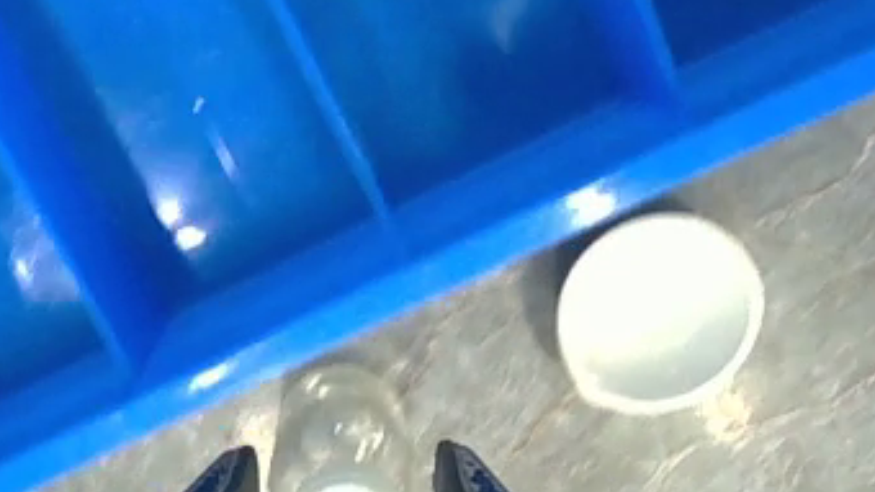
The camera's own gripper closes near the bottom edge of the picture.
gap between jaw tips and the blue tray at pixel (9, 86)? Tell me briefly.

19.3 centimeters.

